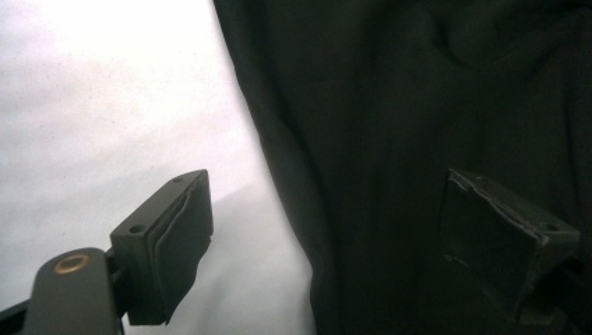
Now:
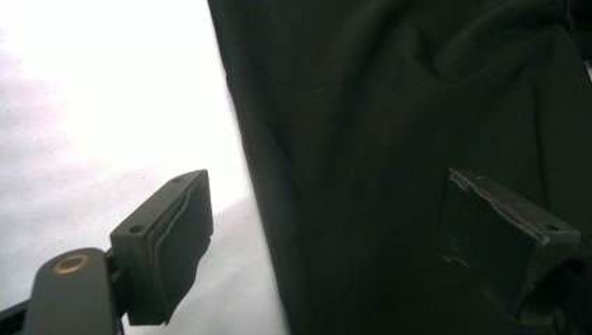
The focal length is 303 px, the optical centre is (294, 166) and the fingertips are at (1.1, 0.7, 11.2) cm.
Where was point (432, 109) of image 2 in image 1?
[451, 99]
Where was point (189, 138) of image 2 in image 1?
[199, 127]
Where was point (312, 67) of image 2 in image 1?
[322, 58]
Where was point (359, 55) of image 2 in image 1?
[372, 43]
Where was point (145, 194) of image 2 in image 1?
[152, 186]
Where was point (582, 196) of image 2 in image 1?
out of view
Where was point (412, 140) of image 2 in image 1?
[432, 133]
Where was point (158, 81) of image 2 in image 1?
[164, 67]
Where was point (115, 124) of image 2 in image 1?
[121, 110]
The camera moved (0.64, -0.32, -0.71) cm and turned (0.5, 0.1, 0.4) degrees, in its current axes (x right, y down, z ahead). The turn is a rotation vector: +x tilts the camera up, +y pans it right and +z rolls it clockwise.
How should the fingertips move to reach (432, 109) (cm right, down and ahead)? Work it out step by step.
Same point in image 1: (451, 99)
Lens distortion: small
With the camera's turn undone = (451, 99) rotated by (-0.5, -0.1, -0.4) degrees = (450, 101)
Disparity in x = 450 − 432 = 18 px
Pixels from centre = 450 − 294 = 156 px
Depth = (focal length × move right − pixels from centre × move ahead) / disparity = (303 × 0.64 − 156 × (-0.71)) / 18 = (193.92 − (-110.76)) / 18 = 304.68 / 18 = 16.9 cm
Right of the camera = (x − centre x) × depth / focal length = (432 − 294) × 16.9 / 303 = 7.7 cm
Down from the camera = (y − centre y) × depth / focal length = (109 − 166) × 16.9 / 303 = -3.2 cm
Offset = (right, down, depth) − fingertips = (7.7, -3.2, 16.9) − (1.1, 0.7, 11.2) = (6.6, -3.9, 5.7) cm
Between the fingers? no
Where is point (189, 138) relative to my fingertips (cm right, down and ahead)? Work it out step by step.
Same point in image 1: (199, 127)
Lens distortion: small
With the camera's turn undone = (199, 127) rotated by (-0.5, -0.1, -0.4) degrees = (198, 130)
Disparity in x = 198 − 189 = 9 px, too small to triangulate
Depth ≈ 13.2 cm
Right of the camera = (x − centre x) × depth / focal length = (189 − 294) × 13.2 / 303 = -4.6 cm
Down from the camera = (y − centre y) × depth / focal length = (138 − 166) × 13.2 / 303 = -1.2 cm
Offset = (right, down, depth) − fingertips = (-4.6, -1.2, 13.2) − (1.1, 0.7, 11.2) = (-5.7, -1.9, 2.0) cm
Between the fingers? no
